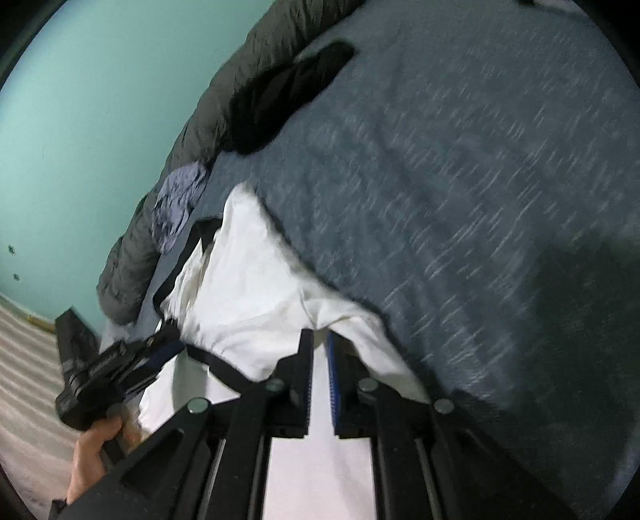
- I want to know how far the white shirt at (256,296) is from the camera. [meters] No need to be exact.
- 0.17 meters
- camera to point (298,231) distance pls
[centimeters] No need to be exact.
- 18 centimeters
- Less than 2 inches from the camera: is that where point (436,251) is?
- nope
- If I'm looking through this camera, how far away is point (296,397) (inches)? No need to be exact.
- 3 inches
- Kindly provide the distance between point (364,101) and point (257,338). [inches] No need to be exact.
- 9 inches
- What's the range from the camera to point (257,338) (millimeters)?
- 160 millimeters
